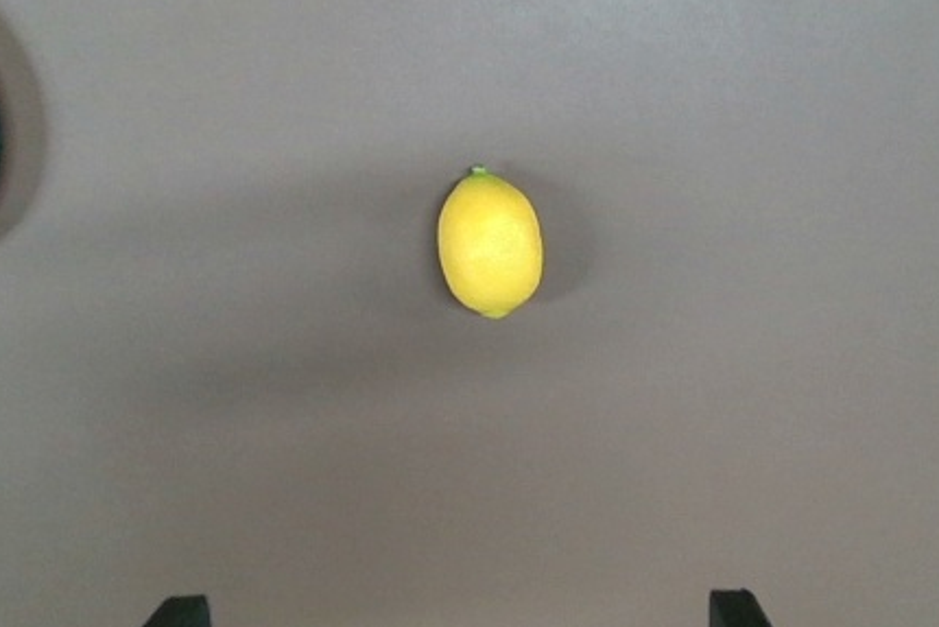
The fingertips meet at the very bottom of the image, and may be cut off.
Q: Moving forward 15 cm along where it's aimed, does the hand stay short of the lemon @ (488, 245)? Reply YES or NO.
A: YES
